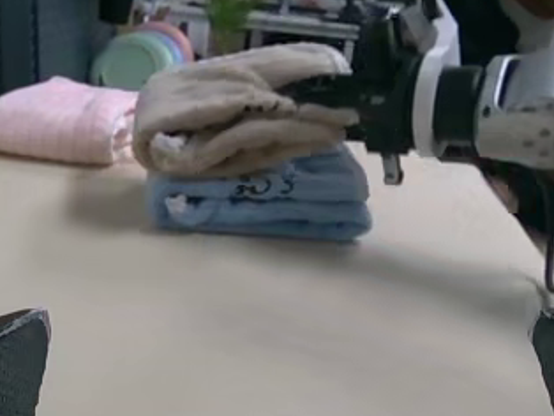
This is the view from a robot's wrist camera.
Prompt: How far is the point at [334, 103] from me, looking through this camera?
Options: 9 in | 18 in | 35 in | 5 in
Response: 18 in

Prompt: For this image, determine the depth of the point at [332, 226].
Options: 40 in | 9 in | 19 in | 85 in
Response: 19 in

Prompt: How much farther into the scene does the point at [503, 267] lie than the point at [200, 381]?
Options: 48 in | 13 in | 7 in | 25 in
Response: 7 in

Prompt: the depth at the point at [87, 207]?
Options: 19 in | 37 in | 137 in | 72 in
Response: 19 in

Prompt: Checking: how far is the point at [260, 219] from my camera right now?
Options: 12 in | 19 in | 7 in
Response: 19 in

